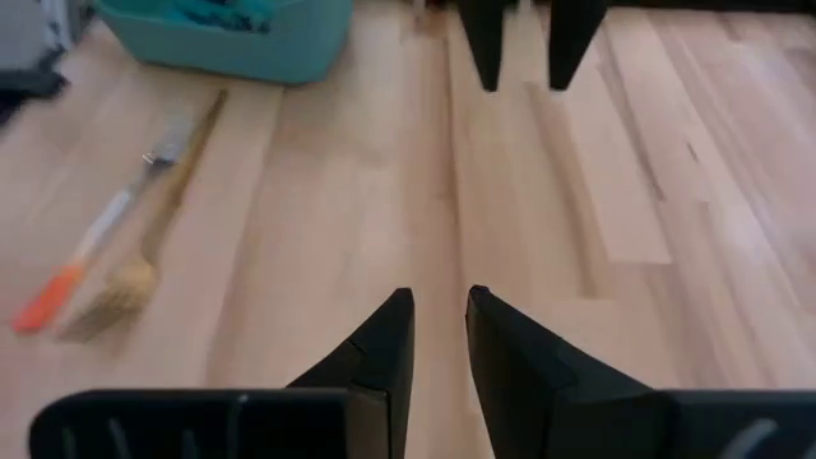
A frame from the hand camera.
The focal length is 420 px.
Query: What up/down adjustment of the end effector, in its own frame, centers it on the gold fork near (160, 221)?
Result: 3.1 cm down
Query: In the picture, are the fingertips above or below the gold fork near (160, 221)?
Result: below
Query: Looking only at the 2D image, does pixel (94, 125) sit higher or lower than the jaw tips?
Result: higher
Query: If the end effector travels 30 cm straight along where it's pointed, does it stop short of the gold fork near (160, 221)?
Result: no
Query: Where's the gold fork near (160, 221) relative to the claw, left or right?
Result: left
